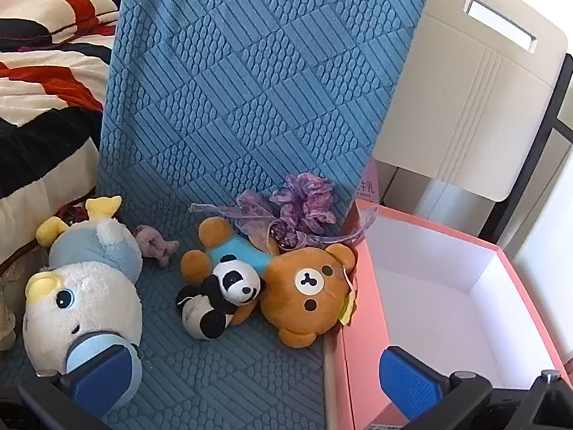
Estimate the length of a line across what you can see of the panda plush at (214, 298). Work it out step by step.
Actual size ≈ 10.8 cm
Edge pixels: (185, 328), (248, 264)
Size in the image = sqrt((248 - 185)^2 + (328 - 264)^2) = 90 px
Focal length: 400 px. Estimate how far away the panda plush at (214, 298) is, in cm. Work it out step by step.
Distance = focal length * actual size / size in the image = 400 * 10.8 / 90 = 48.0 cm
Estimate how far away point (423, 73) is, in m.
0.501
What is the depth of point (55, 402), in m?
0.082
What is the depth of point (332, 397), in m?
0.461
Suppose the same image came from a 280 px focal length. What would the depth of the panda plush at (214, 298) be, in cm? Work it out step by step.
Distance = focal length * actual size / size in the image = 280 * 10.8 / 90 = 33.6 cm
